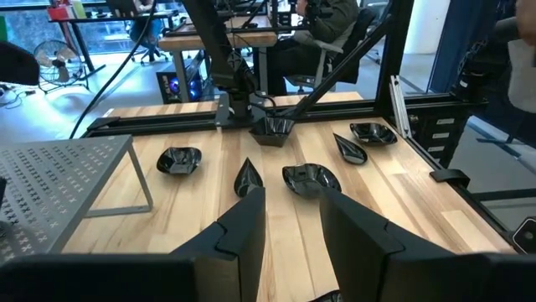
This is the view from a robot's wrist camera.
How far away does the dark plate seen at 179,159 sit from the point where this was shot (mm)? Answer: 532
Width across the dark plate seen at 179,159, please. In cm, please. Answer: 8.1
